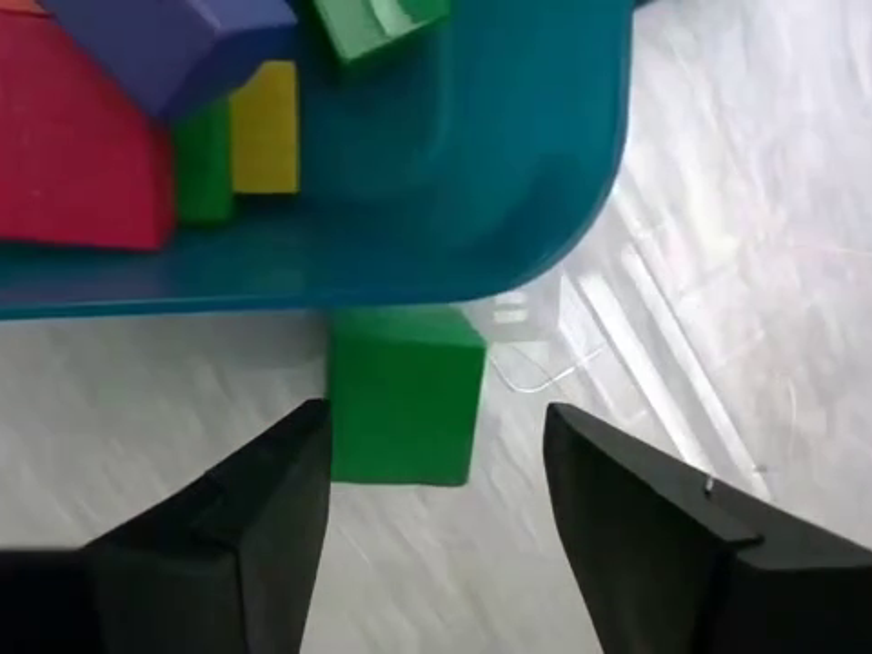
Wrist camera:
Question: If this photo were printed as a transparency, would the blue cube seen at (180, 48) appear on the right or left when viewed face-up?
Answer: left

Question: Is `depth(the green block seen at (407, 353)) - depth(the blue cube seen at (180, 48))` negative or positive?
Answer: positive

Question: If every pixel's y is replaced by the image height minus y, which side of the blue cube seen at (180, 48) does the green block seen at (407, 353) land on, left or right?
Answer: right

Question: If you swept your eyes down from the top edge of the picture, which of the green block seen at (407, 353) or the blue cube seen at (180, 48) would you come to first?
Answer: the blue cube

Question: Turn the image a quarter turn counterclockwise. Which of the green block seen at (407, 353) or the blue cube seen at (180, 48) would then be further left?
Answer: the blue cube

